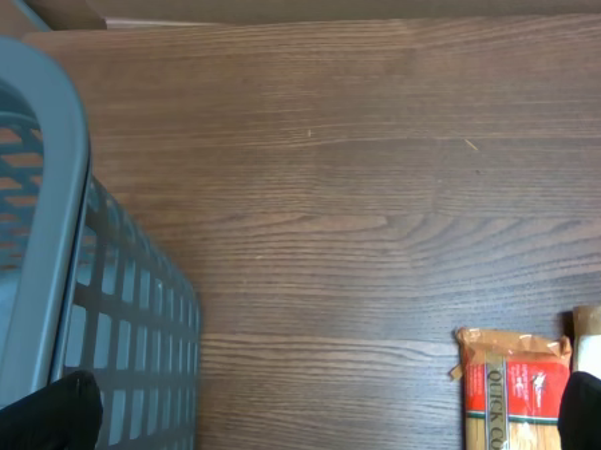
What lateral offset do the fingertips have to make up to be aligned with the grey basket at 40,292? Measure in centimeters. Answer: Left by 9.8 cm.
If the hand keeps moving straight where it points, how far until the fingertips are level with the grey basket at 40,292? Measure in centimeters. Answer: Roughly 5.6 cm.
